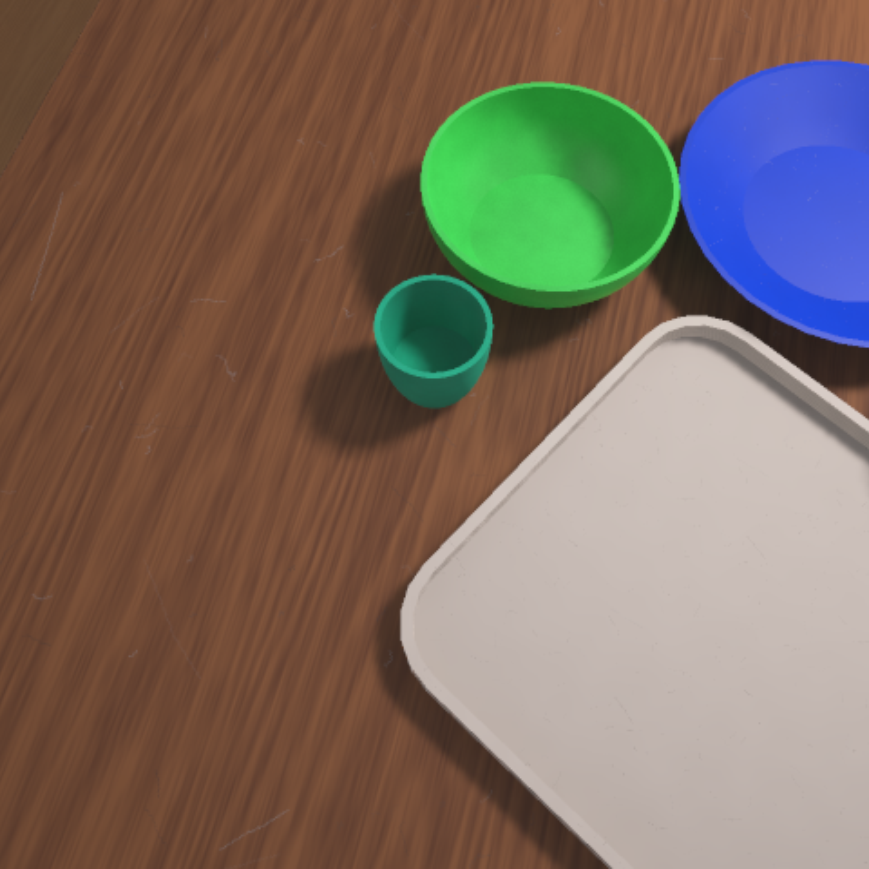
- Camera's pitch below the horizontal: 67°
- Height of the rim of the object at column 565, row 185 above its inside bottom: 3.6 cm
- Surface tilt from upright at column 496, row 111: 10°
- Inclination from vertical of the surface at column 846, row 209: 90°
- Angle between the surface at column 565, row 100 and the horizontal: 83°
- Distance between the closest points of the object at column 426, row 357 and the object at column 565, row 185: 0.8 cm
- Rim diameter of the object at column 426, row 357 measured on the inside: 4.2 cm
